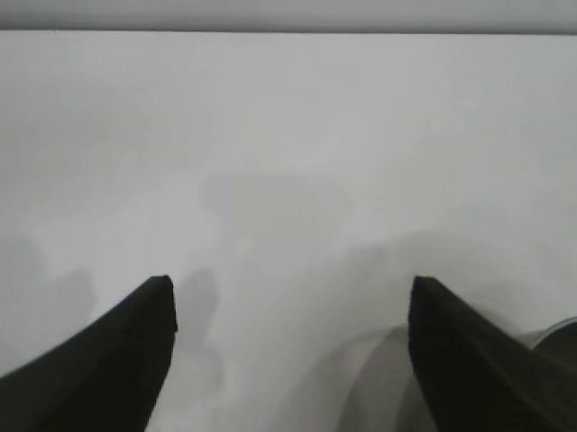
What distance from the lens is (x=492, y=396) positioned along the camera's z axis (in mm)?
79

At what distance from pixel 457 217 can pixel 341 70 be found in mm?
141

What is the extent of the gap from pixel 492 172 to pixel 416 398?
191 millimetres

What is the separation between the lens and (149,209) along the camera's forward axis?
0.26m

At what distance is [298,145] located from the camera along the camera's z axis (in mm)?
310

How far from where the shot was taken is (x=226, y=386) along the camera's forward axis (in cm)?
25.2

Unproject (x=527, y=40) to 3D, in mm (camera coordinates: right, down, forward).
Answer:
(225, -158, 453)

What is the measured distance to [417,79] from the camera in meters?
0.38

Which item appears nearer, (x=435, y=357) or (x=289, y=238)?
(x=435, y=357)

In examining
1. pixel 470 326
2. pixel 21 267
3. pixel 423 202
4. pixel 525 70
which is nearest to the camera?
pixel 470 326

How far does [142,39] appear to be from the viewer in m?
0.28

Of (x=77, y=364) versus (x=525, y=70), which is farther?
(x=525, y=70)

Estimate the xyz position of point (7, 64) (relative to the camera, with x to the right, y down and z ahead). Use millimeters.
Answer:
(-146, -71, 239)

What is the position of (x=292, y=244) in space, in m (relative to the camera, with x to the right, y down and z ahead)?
(-0.001, 0.025, 0.291)

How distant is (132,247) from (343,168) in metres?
0.15

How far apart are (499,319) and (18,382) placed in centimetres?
34.0

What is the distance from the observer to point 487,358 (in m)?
0.08

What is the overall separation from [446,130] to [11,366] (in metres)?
0.33

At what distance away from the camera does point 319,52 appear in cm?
33.7

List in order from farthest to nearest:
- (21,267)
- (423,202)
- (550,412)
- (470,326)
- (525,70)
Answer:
(525,70), (423,202), (21,267), (470,326), (550,412)

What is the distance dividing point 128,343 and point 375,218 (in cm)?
25.0

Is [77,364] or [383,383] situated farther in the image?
[383,383]

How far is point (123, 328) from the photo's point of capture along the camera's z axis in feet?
0.30
